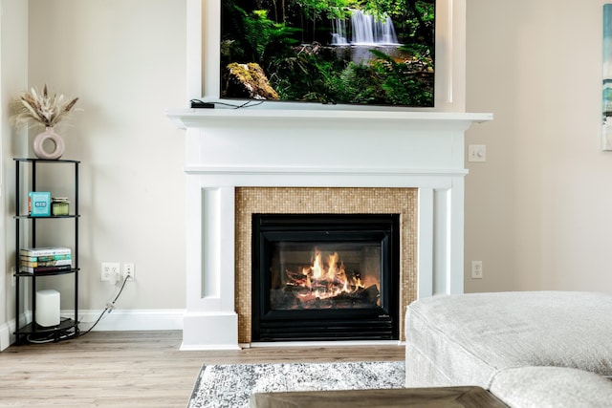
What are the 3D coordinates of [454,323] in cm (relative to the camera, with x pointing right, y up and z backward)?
(41, -33, -139)

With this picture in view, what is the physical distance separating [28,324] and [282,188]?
1.75 m

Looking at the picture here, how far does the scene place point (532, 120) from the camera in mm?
3301

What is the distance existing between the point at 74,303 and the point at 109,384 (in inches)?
42.5

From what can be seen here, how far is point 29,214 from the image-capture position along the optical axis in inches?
113

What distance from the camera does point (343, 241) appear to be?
2.87 m

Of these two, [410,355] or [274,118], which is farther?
[274,118]

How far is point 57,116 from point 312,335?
1.92 m

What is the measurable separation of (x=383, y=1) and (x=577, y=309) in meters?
2.02

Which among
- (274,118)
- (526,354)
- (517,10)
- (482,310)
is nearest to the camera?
(526,354)

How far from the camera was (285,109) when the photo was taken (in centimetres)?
282

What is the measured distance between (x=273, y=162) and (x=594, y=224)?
219cm

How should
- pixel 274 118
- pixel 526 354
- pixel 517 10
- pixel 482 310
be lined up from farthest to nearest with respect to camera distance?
pixel 517 10
pixel 274 118
pixel 482 310
pixel 526 354

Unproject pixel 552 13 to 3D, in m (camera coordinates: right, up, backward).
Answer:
(1.61, 1.24, -3.31)

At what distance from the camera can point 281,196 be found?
110 inches

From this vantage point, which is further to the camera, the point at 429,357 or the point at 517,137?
the point at 517,137

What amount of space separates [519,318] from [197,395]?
4.41ft

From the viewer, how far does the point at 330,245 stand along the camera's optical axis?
9.52 ft

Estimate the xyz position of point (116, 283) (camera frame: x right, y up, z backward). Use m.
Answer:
(-1.18, -0.49, -3.14)

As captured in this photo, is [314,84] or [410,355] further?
[314,84]

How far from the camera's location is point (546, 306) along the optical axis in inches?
57.8

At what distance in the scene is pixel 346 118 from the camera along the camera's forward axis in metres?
2.68

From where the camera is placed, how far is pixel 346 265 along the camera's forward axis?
292 cm
